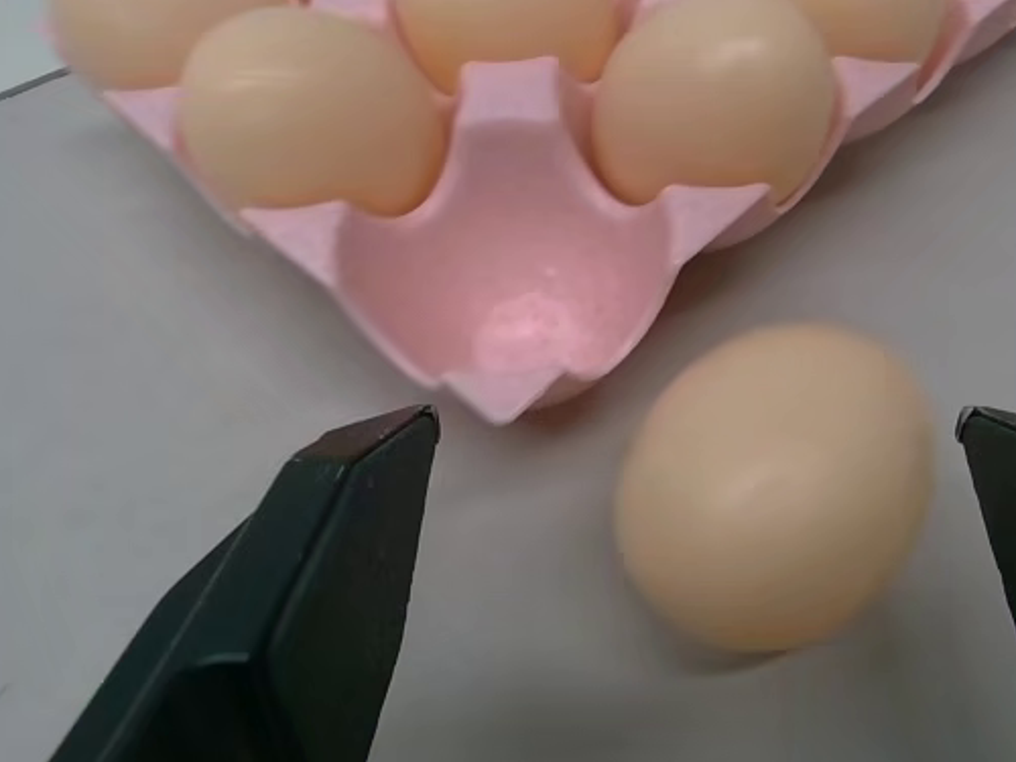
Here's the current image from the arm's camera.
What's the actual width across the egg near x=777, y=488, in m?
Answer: Roughly 0.046 m.
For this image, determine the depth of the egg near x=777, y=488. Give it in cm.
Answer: Roughly 9.1 cm.
